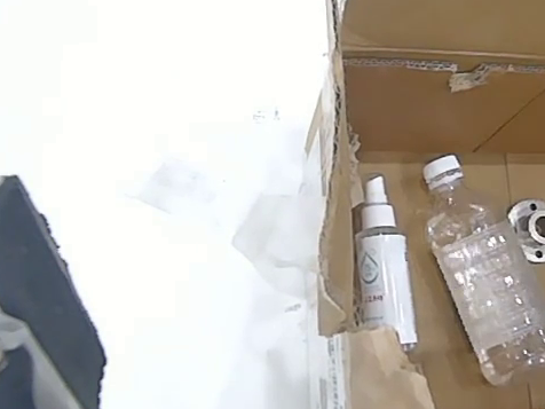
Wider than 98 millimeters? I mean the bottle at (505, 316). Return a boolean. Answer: False
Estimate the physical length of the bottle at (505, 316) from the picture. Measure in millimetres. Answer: close to 176 millimeters
